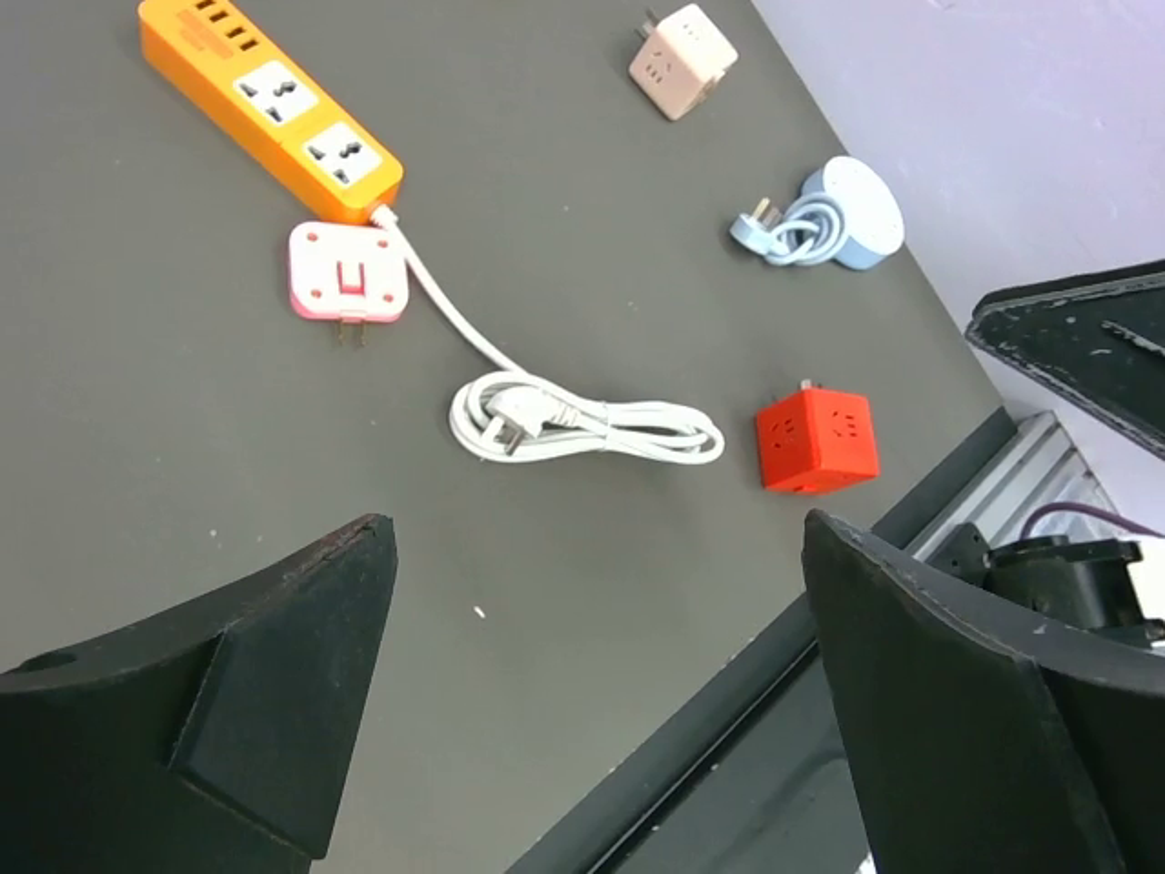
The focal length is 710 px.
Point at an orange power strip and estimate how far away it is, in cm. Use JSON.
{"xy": [201, 44], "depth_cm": 39.4}
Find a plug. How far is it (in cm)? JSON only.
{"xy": [685, 55], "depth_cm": 54.7}
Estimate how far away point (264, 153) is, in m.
0.410
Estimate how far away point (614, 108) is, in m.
0.572
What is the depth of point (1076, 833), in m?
0.066
